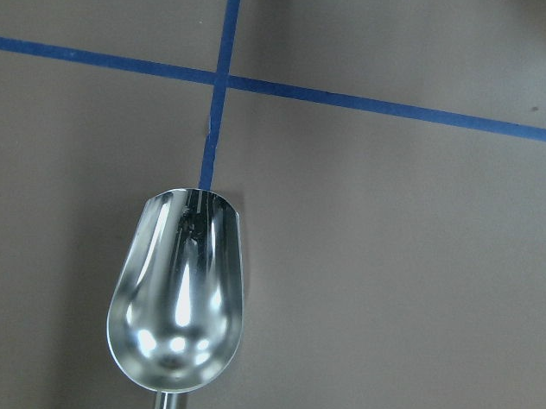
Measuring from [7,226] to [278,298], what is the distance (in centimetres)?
22.6

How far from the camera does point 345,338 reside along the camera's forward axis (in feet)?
1.102

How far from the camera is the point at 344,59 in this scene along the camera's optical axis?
0.322 metres

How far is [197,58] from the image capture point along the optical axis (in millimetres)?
317

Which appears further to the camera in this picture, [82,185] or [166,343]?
[82,185]

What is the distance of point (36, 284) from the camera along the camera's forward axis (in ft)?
1.059

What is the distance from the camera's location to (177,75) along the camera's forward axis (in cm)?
31.7

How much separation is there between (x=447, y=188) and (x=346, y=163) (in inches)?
3.41

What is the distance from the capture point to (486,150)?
0.331 meters

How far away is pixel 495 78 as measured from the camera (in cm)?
32.8

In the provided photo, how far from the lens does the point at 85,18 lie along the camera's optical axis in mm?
312

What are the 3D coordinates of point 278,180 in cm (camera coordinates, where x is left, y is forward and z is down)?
(-0.5, 32.6, -1.9)

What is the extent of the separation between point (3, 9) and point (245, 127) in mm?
209

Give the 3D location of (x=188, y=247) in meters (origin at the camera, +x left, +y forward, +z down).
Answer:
(0.064, 0.304, 0.033)

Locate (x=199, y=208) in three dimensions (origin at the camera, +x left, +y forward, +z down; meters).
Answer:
(0.058, 0.311, 0.003)

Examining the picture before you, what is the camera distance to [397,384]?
340 millimetres

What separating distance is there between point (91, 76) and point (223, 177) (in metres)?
0.130

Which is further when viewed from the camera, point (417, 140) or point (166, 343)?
point (417, 140)

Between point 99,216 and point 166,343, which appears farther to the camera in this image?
point 99,216

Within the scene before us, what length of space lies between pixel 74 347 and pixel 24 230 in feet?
0.338

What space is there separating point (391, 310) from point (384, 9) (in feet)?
0.810
